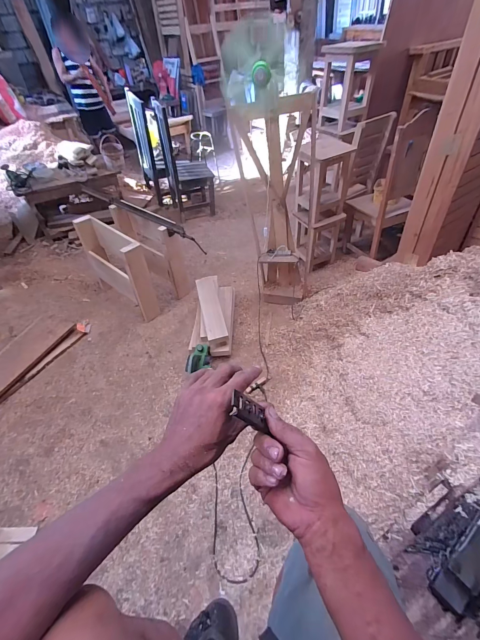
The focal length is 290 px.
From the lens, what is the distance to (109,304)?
2265 mm

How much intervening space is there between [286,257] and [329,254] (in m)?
0.618

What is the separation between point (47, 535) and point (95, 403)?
1.610 m

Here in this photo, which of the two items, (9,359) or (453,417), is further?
(9,359)

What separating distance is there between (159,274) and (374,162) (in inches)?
70.76

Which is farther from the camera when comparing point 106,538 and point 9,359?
point 9,359

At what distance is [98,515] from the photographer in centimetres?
27.3

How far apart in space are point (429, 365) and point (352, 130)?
158.9 centimetres

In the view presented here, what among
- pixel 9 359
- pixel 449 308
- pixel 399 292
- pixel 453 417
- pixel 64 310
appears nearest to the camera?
pixel 453 417

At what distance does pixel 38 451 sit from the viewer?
149.6 cm

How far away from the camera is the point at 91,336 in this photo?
6.688ft

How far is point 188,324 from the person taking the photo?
2127mm

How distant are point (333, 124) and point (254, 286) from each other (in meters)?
1.252

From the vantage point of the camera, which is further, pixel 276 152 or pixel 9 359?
pixel 9 359

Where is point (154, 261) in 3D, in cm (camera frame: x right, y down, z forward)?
(-63.2, -43.5, 213.8)

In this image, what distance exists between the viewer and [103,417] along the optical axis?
1.619 m

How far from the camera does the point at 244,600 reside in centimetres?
108.6

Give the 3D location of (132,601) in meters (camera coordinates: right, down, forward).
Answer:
(-0.402, 1.048, 1.078)

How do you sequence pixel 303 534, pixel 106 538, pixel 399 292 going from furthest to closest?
pixel 399 292 > pixel 303 534 > pixel 106 538

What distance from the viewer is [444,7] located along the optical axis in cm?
166.0

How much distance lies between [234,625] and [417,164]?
6.916ft

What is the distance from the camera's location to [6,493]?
133.5 cm

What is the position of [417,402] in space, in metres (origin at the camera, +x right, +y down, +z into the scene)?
(0.707, 0.330, 1.154)
